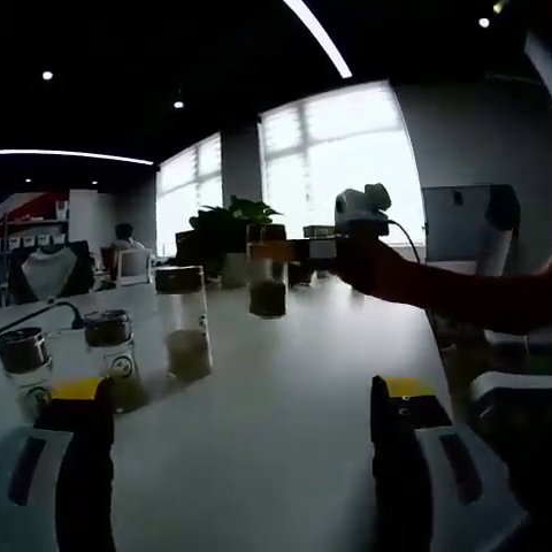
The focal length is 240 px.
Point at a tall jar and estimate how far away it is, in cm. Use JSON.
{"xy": [181, 288], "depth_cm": 23.5}
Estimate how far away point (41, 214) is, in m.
3.37
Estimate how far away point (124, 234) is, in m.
2.52
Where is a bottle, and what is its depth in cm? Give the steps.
Location: (267, 273)
Edges: (266, 224), (266, 317)
Apparent size = 317 - 224 = 93 px
Physical size: about 11.8 cm
Distance = focal length * physical size / apparent size = 240 * 11.8 / 93 = 30.5 cm
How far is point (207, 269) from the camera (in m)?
1.01
